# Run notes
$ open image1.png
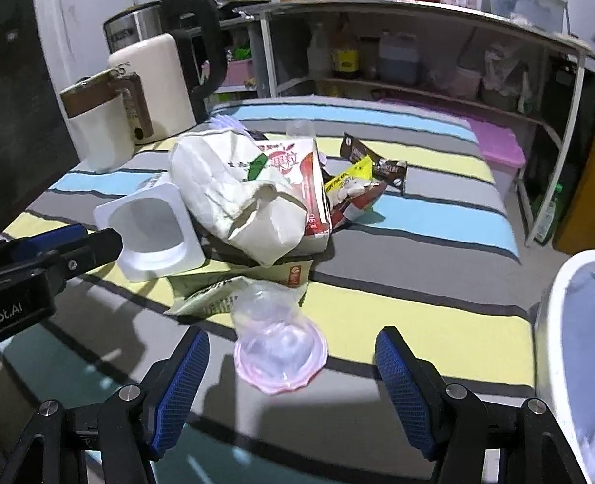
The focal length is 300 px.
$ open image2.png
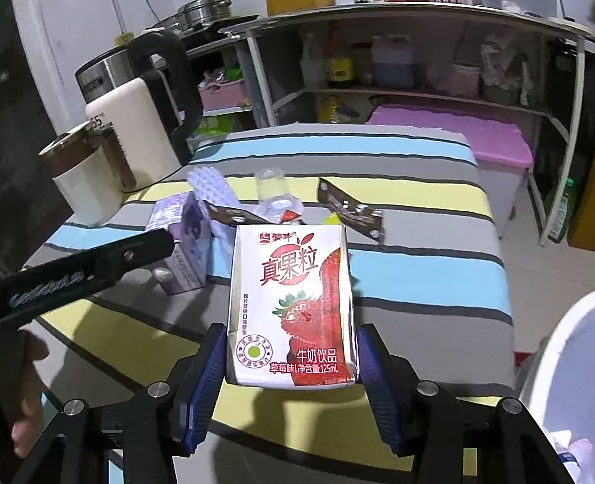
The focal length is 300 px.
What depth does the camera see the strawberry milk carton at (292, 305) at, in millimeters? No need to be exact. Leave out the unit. 120
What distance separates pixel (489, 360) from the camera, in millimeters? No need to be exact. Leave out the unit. 139
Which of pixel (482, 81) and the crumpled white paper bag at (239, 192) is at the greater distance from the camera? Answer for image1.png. pixel (482, 81)
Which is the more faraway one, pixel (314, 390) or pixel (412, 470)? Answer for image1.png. pixel (314, 390)
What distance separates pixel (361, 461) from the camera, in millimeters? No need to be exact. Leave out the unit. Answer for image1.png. 101
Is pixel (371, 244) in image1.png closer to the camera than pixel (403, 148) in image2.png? yes
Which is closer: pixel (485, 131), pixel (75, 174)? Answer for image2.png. pixel (75, 174)
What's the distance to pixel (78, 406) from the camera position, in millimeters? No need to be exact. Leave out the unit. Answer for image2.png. 57
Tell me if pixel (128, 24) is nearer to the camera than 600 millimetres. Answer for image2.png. no
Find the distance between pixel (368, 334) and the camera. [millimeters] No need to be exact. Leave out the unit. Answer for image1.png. 150
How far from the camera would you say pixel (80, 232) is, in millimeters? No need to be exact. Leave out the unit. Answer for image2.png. 355
